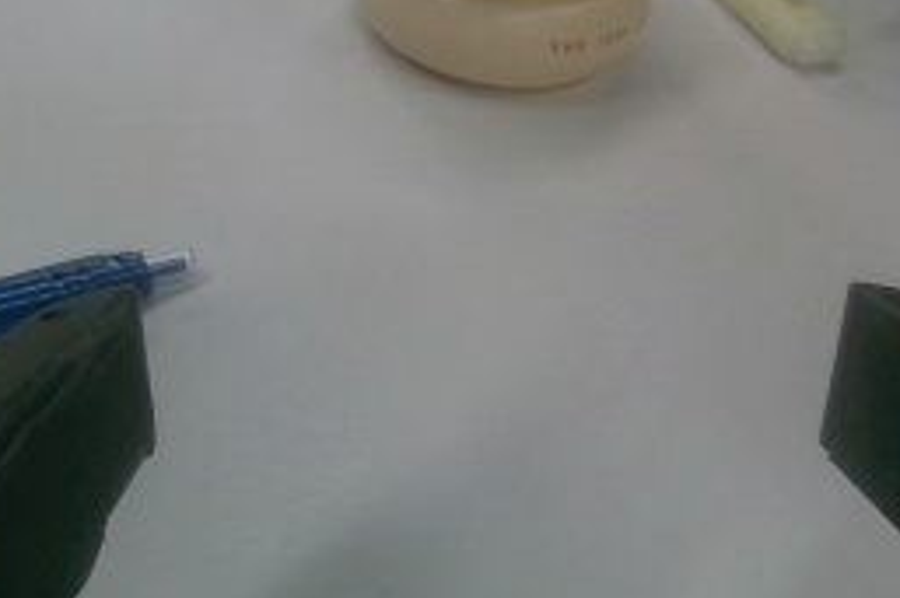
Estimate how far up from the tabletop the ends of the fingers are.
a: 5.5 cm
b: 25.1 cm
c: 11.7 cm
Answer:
a
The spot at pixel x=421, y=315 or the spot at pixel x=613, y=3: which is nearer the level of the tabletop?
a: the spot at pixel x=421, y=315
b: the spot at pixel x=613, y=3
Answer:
a
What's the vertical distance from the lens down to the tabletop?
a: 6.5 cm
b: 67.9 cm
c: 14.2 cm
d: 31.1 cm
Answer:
c
